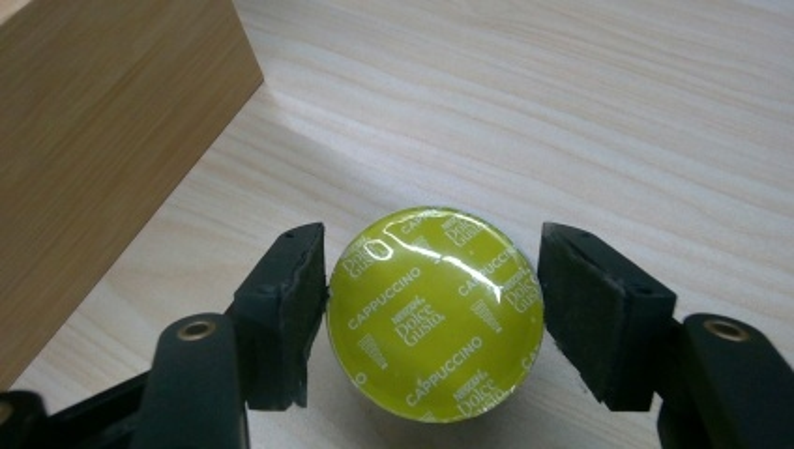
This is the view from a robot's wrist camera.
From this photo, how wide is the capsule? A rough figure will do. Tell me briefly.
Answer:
In reality, the capsule is 4 cm wide.
